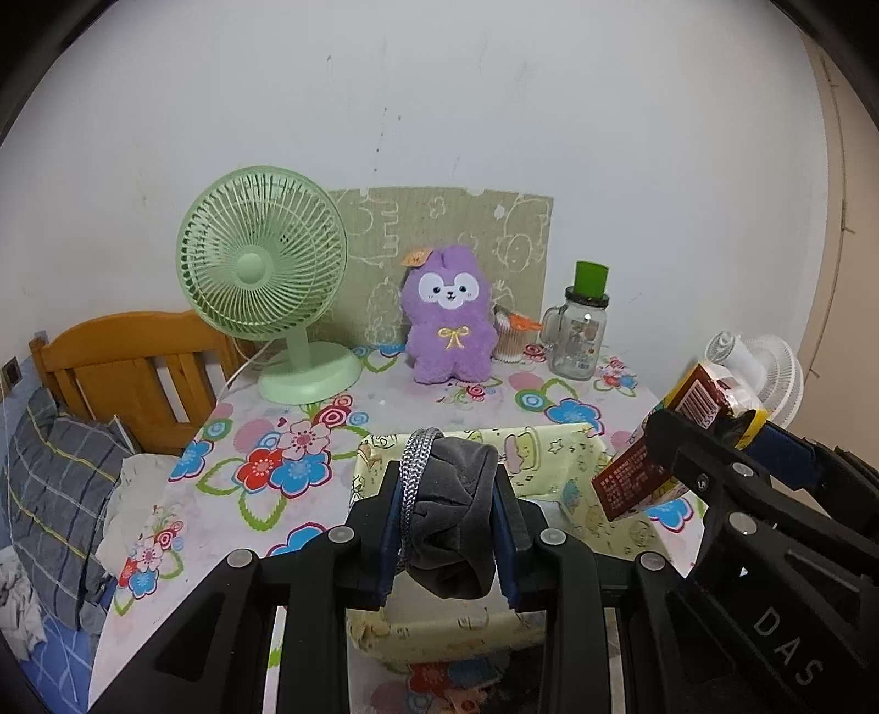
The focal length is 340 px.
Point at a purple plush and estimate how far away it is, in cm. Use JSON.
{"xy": [453, 338], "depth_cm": 48.0}
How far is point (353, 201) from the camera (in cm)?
48.2
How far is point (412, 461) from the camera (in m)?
0.104
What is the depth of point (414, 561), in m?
0.097
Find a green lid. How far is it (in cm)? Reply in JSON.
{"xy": [590, 278], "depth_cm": 44.9}
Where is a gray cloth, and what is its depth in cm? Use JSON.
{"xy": [450, 556], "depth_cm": 9.7}
